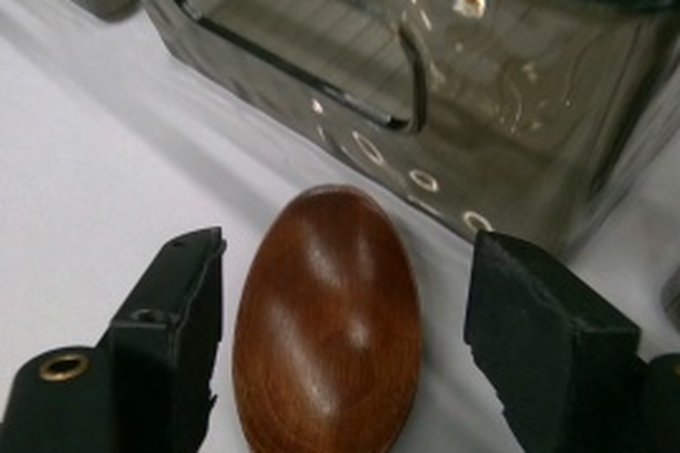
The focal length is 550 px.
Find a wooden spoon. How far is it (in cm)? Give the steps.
Location: (328, 335)
Edge pixels: (232, 357), (421, 357)
Apparent size = 421 - 232 = 189 px
Real size ≈ 4.0 cm
Depth = focal length · real size / apparent size = 550 · 4.0 / 189 = 11.6 cm
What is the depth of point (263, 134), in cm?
16.3
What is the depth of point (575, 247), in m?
0.120
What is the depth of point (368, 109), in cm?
12.0
